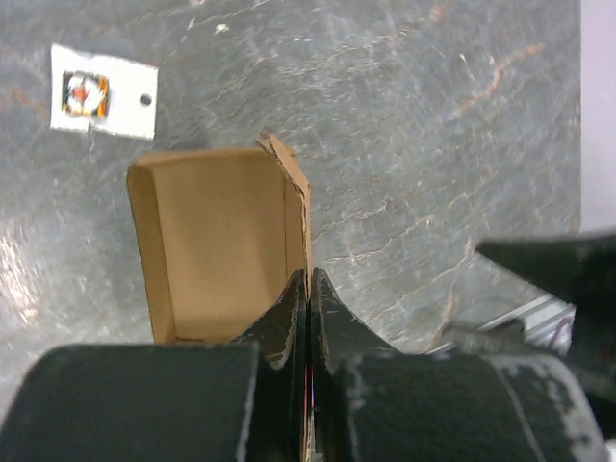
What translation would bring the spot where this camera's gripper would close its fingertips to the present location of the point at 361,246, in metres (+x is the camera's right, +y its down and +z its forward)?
(0.050, -0.004, 0.230)

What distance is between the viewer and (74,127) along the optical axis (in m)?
0.255

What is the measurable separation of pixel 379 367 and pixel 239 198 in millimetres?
217

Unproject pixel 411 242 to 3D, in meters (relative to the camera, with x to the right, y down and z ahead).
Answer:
(0.105, 0.011, 0.408)

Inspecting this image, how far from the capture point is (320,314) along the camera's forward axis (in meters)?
0.099

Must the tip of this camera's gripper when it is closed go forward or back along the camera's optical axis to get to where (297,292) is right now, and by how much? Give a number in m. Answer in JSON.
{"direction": "back", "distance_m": 0.030}

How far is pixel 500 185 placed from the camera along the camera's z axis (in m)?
0.466

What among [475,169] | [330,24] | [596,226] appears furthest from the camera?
[596,226]

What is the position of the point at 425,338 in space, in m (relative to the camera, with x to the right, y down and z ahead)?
(0.130, 0.124, 0.437)

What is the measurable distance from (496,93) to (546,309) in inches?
12.46

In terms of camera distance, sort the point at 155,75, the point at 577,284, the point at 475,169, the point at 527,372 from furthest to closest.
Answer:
1. the point at 475,169
2. the point at 155,75
3. the point at 577,284
4. the point at 527,372

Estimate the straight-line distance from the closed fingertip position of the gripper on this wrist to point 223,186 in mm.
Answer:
114

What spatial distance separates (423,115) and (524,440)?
40.5 cm

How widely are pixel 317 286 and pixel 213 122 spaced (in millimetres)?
218

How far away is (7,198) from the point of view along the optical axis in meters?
0.244

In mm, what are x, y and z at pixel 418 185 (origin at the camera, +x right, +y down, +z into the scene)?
(112, -50, 404)

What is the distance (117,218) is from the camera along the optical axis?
0.275 meters

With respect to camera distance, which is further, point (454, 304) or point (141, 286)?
point (454, 304)

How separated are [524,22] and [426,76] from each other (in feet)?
0.574

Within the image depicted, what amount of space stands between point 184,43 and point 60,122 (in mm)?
105

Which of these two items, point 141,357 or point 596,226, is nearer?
point 141,357

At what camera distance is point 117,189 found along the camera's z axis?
27.3cm

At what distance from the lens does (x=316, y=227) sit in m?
0.352

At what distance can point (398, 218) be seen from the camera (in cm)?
39.7

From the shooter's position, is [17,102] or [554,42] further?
[554,42]

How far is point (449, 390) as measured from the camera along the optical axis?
32 mm

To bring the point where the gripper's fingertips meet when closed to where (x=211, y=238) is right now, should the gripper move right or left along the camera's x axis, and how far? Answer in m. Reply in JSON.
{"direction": "left", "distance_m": 0.068}
